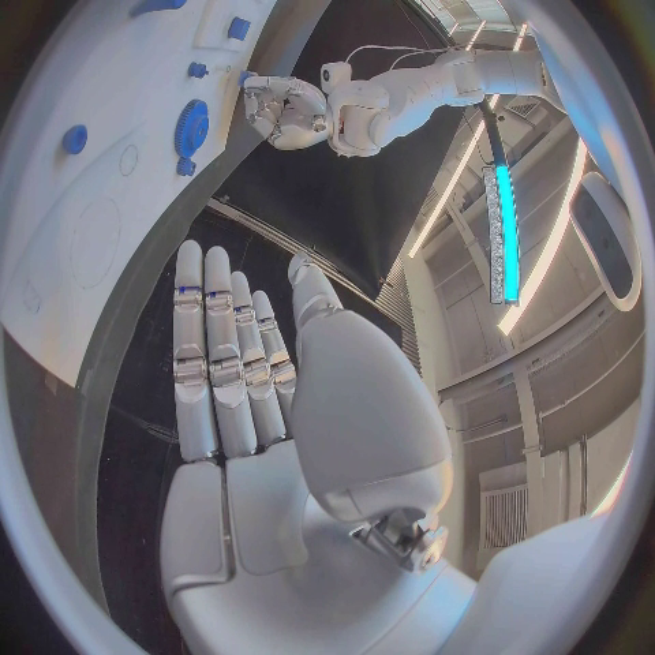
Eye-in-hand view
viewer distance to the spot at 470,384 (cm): 159
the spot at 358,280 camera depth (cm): 137
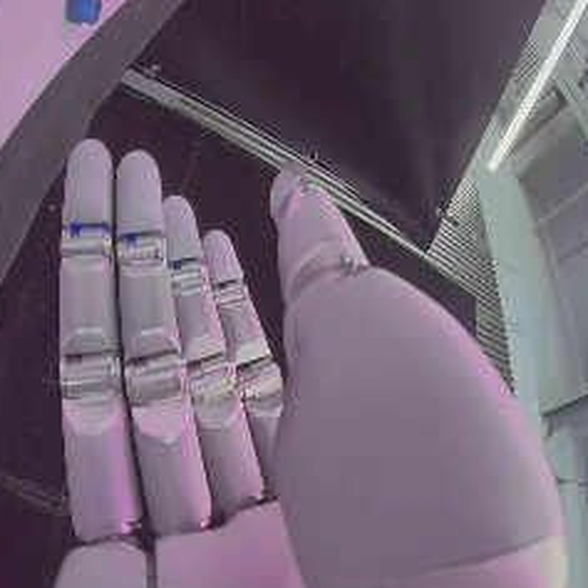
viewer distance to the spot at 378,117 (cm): 115
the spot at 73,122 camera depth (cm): 29
